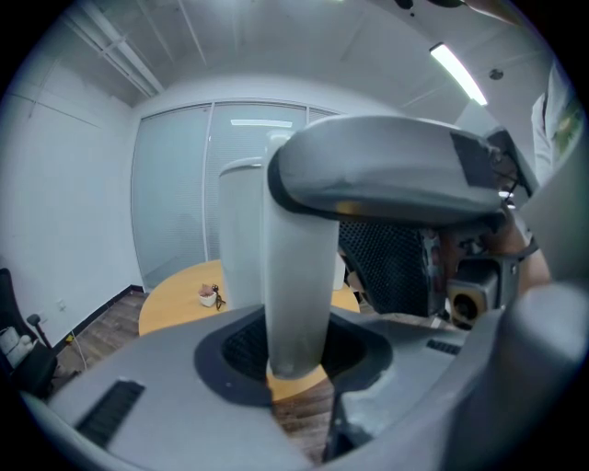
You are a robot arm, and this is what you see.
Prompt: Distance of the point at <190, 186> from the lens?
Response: 1.196 metres

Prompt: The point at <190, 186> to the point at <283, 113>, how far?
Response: 1.277 metres

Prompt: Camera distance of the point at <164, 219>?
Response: 1.185 metres

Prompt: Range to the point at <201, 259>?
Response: 1.341 metres

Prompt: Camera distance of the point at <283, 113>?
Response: 1.239 metres

